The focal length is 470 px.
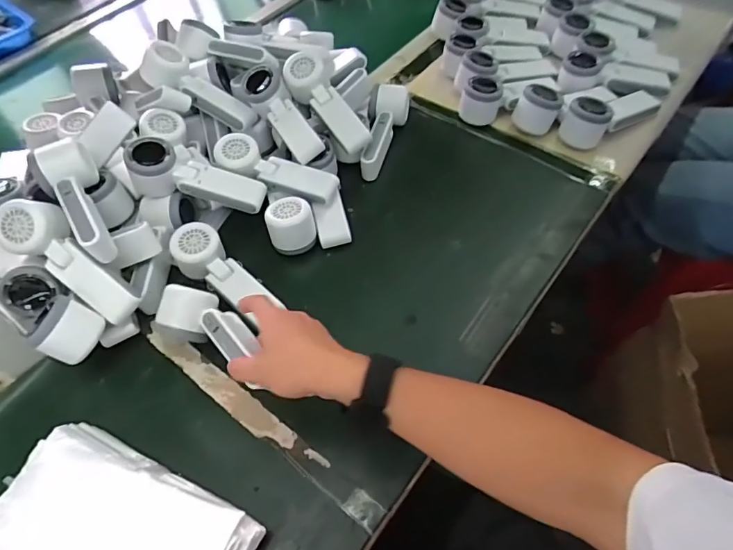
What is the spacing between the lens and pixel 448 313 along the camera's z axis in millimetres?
546

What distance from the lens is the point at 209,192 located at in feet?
1.906

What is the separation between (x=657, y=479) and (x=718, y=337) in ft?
2.018

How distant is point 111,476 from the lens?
0.421 metres

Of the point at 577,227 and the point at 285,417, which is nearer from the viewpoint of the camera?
the point at 285,417

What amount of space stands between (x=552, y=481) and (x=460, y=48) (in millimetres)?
642

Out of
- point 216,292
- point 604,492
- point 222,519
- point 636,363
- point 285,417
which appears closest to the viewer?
point 604,492

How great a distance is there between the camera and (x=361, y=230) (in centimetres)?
60.0

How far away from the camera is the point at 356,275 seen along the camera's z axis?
0.586m

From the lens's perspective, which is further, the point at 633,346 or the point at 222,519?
the point at 633,346

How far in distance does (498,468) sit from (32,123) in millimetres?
728

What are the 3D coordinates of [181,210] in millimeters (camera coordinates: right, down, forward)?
(-234, -81, 596)

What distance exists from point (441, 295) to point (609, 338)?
83.3 centimetres

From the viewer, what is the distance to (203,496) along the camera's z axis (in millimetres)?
419

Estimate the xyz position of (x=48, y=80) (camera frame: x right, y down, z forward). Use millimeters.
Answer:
(-681, -417, 1008)

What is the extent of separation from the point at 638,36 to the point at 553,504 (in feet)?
2.625

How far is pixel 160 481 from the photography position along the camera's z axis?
421 mm

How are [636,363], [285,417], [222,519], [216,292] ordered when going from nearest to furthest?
[222,519] < [285,417] < [216,292] < [636,363]

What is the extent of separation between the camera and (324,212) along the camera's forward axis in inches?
23.62

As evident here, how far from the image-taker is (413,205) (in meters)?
0.639

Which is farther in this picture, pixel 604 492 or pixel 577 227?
pixel 577 227

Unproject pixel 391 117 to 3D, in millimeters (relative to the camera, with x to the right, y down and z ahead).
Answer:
(37, -230, 685)

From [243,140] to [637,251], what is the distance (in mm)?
813
